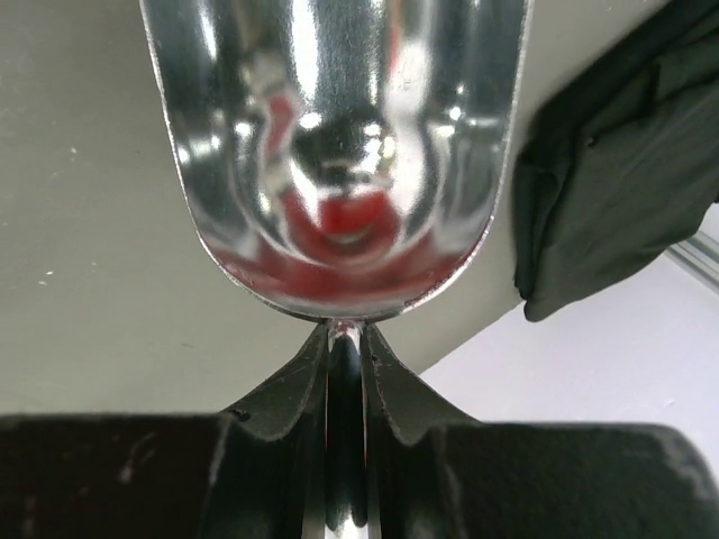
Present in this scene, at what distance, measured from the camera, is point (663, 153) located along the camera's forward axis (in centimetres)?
28.4

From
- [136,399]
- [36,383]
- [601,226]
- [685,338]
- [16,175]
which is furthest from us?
[685,338]

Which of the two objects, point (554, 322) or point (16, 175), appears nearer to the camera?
point (16, 175)

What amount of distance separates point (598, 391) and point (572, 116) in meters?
0.318

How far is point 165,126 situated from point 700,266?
0.540 m

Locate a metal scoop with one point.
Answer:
(338, 146)

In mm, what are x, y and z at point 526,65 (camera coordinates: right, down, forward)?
(85, -105, 221)

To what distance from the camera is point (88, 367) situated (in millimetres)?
209

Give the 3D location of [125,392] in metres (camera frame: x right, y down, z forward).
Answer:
(-0.127, 0.064, 0.236)

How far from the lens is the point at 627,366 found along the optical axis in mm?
448

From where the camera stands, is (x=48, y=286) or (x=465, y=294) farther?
(x=465, y=294)

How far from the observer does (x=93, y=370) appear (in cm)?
21.2

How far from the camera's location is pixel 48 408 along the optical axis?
0.705 ft

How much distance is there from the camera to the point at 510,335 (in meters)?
0.488

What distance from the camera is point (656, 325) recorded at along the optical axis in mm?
460

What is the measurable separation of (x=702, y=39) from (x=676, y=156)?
0.278 ft

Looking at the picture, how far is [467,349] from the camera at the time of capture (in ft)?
1.611

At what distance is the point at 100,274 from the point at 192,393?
0.118m
